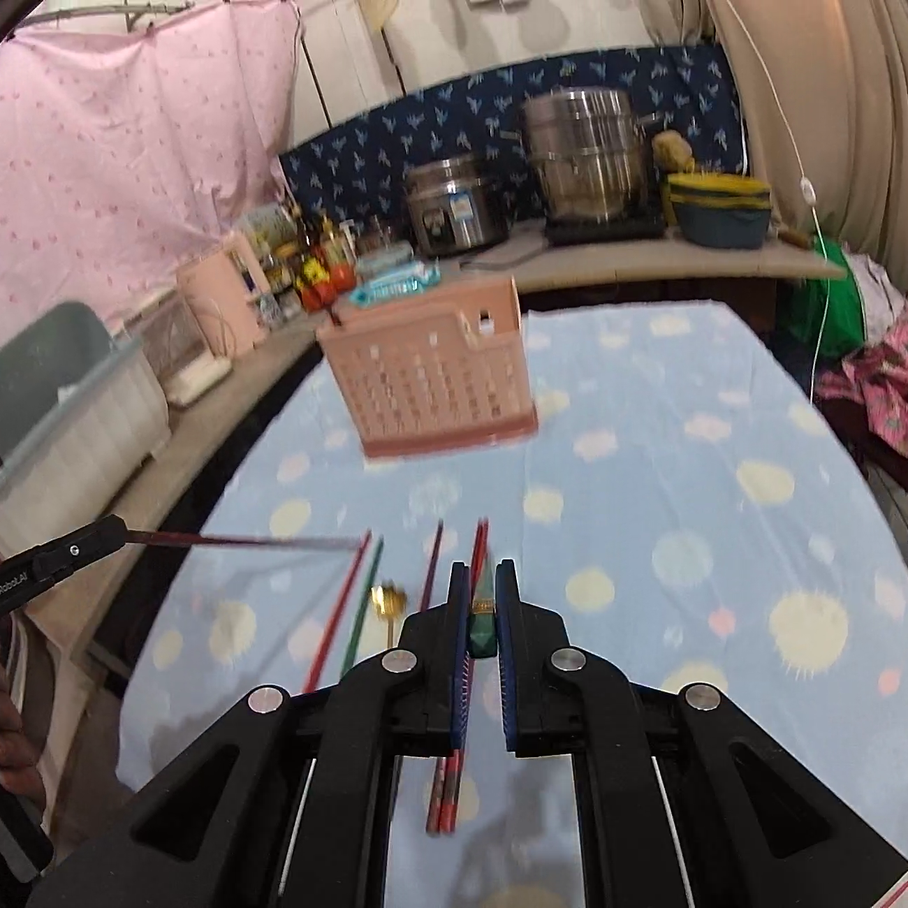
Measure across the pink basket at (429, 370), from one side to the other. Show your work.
Physical size ≈ 15.8 cm
Edges: (414, 297), (439, 451)
Apparent size = √((439 - 414)² + (451 - 297)²) = 156 px
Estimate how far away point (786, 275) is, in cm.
61.4
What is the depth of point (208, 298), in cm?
70.8
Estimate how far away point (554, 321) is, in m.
0.622
